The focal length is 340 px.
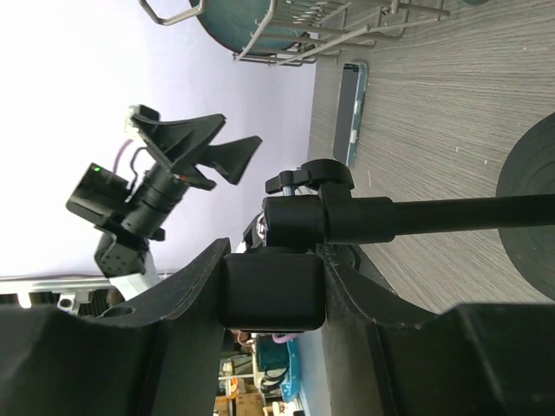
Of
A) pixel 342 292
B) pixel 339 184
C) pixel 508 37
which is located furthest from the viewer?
pixel 508 37

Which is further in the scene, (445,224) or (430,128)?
(430,128)

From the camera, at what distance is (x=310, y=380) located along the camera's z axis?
73.9 cm

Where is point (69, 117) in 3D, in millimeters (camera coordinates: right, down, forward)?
(-427, -185, 687)

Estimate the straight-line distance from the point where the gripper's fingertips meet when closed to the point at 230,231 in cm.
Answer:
72.9

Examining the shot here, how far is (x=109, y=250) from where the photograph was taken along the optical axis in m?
0.477

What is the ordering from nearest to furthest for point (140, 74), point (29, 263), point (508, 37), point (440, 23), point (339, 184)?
1. point (339, 184)
2. point (508, 37)
3. point (440, 23)
4. point (140, 74)
5. point (29, 263)

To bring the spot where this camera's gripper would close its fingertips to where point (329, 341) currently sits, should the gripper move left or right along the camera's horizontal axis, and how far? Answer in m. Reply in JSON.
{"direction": "right", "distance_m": 0.017}

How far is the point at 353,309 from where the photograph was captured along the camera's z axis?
0.238ft

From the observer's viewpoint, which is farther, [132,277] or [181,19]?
[132,277]

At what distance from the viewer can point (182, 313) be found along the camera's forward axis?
0.228 feet

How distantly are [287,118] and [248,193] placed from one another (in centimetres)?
20.3

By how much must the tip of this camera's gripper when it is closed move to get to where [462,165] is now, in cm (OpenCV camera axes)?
(15.5, -5.3, 12.9)

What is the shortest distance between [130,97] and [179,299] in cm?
71.5

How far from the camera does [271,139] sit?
782 millimetres

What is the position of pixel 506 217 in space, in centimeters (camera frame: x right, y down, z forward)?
(10.5, 0.5, 15.5)

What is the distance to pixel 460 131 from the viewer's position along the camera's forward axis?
28.2 cm

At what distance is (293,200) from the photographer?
0.440ft

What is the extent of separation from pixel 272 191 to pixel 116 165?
0.663 m

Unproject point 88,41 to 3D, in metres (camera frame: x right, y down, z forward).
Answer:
(-0.362, -0.316, 0.637)

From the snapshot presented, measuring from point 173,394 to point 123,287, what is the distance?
0.515 metres

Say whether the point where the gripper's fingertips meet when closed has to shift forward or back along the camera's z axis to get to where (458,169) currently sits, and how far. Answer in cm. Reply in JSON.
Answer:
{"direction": "forward", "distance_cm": 13.5}

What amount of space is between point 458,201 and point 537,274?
0.091m

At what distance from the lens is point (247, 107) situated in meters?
0.740

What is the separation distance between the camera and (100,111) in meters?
0.692

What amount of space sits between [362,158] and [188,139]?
23.5 centimetres

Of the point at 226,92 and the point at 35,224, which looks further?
the point at 35,224
